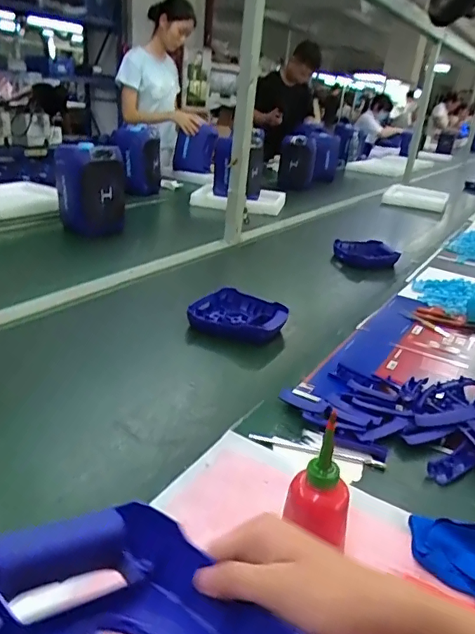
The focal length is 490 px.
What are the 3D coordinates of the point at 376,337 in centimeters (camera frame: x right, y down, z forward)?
(28.3, 4.2, 100.3)

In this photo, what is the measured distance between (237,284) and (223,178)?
1.835 feet

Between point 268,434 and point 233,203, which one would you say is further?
point 233,203

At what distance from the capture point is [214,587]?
0.306m

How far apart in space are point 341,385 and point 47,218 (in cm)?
114.2

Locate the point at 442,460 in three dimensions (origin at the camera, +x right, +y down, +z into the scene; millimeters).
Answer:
(266, 186, 639)

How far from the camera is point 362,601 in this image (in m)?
0.287

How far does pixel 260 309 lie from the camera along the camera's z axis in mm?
1022

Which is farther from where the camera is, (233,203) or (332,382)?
(233,203)

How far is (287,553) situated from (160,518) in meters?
0.096

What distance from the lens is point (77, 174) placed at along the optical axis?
1.431 meters

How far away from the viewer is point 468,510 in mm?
586

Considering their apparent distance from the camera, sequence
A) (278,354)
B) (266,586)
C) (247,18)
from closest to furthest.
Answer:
1. (266,586)
2. (278,354)
3. (247,18)

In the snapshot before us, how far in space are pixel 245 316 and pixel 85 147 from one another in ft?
2.445

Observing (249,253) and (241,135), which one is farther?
(249,253)

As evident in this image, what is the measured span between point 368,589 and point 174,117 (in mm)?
2456

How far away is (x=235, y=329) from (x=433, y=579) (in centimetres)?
57.3

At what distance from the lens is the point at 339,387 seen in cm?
79.3

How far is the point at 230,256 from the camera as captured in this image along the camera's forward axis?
1576mm

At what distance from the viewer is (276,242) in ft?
4.977

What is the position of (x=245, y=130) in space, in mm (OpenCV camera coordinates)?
(22, -526, 1386)

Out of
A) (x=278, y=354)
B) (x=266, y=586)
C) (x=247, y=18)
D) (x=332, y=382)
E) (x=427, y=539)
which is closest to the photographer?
(x=266, y=586)

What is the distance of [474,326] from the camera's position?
110.1cm
